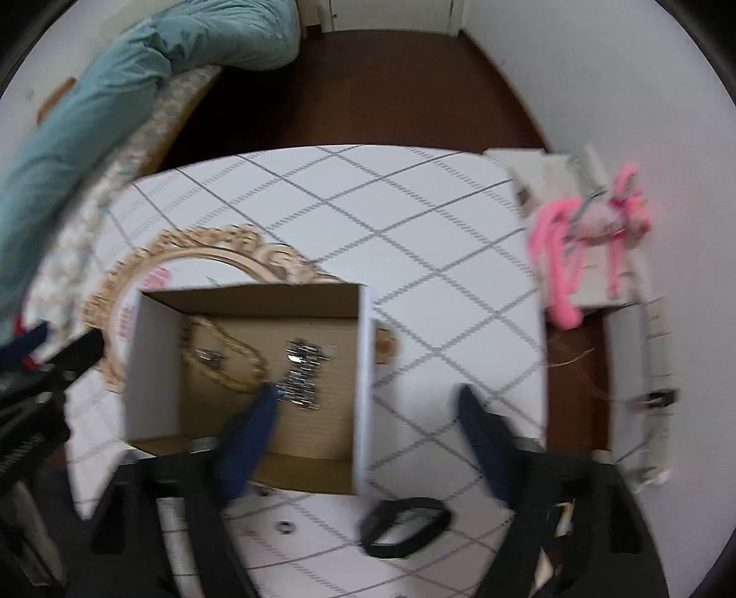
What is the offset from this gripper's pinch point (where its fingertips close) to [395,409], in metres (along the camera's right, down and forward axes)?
(0.022, 0.039, 0.082)

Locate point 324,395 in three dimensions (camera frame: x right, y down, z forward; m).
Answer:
(-0.032, 0.064, 0.213)

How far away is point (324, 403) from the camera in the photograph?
0.694 ft

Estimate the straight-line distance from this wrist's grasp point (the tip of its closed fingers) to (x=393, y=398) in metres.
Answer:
0.09

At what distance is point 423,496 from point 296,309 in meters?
0.18

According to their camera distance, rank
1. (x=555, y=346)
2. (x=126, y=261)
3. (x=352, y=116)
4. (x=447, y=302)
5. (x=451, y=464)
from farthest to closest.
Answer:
(x=352, y=116) → (x=555, y=346) → (x=126, y=261) → (x=447, y=302) → (x=451, y=464)

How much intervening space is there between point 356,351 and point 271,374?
72 mm

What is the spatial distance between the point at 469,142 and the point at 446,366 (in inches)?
37.66

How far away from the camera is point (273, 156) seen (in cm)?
28.2

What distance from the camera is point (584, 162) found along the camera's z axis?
49.5cm

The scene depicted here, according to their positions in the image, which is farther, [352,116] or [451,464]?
[352,116]

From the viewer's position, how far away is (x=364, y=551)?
16.5cm

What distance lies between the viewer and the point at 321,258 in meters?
0.24

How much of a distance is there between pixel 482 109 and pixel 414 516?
52.55 inches

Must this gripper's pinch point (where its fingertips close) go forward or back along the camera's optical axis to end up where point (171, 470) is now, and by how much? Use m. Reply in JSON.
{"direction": "back", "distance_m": 0.071}

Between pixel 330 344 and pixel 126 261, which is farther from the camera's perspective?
pixel 126 261

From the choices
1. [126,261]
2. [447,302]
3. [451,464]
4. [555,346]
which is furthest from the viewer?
[555,346]

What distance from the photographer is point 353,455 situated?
0.659ft

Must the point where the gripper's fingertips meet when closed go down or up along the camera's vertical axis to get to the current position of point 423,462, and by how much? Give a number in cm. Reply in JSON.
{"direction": "down", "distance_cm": 8.1}

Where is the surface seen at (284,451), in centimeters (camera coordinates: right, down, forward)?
(-6.6, 11.2, 20.2)

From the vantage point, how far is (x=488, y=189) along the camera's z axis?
26.3cm

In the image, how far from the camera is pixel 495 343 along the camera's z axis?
0.22 metres

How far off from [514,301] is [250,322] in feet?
0.76

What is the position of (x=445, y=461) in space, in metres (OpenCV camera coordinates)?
(0.063, 0.119, 0.198)

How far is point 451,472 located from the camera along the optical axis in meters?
0.20

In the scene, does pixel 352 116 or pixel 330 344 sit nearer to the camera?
pixel 330 344

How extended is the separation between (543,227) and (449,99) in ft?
2.74
